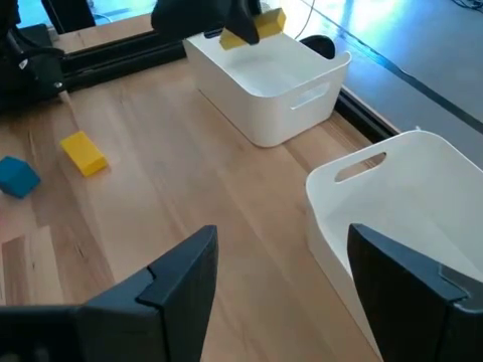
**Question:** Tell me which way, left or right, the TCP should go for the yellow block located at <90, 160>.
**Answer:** left

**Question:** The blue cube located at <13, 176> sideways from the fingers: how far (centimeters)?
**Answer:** left by 26 centimetres

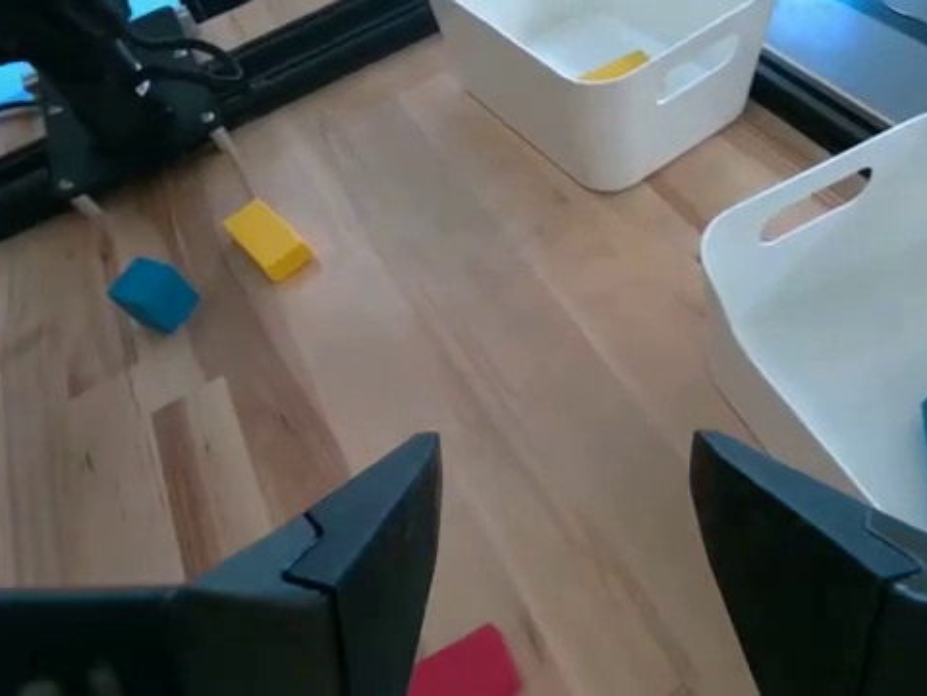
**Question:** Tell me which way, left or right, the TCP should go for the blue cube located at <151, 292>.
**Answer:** left

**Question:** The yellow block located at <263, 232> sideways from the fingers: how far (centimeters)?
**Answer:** left by 17 centimetres

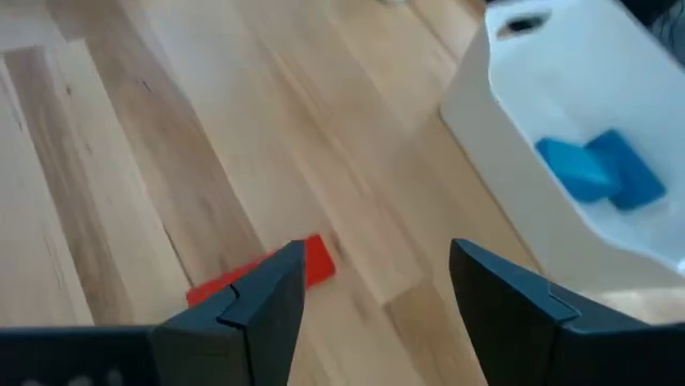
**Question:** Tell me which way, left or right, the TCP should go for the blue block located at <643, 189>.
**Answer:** right

